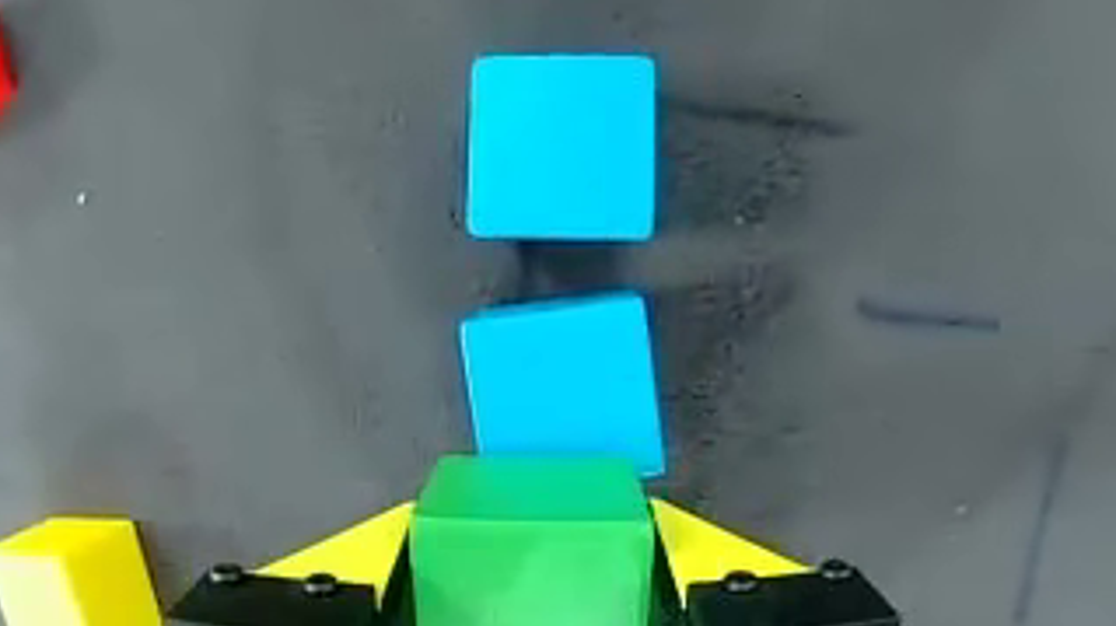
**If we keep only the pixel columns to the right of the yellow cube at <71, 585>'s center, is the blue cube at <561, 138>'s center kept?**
yes

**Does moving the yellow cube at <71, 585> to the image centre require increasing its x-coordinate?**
yes

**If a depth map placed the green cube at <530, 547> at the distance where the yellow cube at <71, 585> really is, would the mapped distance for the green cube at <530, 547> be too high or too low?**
too high

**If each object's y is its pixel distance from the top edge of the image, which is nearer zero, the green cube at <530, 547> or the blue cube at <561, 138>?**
the blue cube

